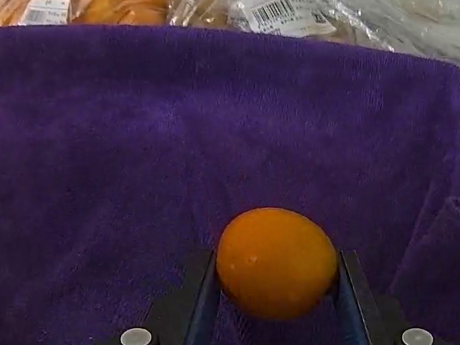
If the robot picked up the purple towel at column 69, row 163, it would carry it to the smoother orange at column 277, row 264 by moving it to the right in the frame.
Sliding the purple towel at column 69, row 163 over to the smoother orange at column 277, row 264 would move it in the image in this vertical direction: down.
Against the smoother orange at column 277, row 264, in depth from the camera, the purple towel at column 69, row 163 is farther.
